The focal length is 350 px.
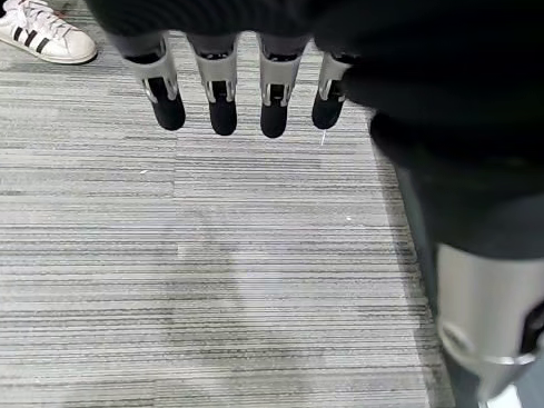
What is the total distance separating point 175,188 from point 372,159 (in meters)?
0.422

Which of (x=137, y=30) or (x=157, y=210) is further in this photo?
(x=157, y=210)

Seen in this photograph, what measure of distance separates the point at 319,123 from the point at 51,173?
642 mm

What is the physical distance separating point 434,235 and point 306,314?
1.814 feet

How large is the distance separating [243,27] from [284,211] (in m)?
0.607

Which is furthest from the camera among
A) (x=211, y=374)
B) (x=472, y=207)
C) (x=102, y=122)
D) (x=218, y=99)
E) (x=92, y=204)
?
(x=102, y=122)

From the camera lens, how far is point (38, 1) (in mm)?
801

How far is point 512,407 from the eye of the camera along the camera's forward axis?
41.4 centimetres

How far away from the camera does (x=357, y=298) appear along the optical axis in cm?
61.2

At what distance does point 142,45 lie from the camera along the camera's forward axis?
97mm

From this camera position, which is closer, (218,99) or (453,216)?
(453,216)

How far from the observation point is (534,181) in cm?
5.0

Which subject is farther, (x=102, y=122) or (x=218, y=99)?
(x=102, y=122)

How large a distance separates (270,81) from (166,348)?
1.678 feet

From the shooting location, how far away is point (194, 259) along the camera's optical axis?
0.611m

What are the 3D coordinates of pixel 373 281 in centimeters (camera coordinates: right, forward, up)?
(18.3, 63.0, -14.2)

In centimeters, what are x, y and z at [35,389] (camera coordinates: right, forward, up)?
(-33.8, 49.5, -26.5)

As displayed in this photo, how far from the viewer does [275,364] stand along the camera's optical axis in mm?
548

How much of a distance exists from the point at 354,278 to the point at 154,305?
0.348m

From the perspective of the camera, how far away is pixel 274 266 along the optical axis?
0.623m

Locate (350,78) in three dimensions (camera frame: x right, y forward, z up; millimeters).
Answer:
(13, 60, 21)

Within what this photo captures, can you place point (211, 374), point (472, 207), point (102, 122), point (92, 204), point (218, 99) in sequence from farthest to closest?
1. point (102, 122)
2. point (92, 204)
3. point (211, 374)
4. point (218, 99)
5. point (472, 207)

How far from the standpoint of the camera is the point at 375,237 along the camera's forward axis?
67.4cm
